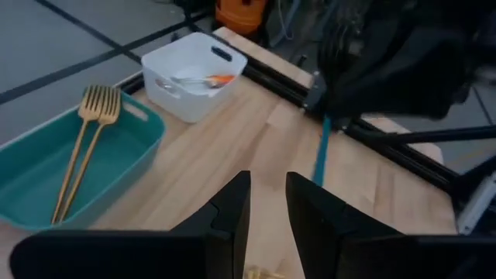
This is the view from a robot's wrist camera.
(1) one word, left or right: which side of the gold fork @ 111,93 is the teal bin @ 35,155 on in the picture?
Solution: left
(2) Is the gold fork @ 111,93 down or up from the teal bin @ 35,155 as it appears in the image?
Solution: up
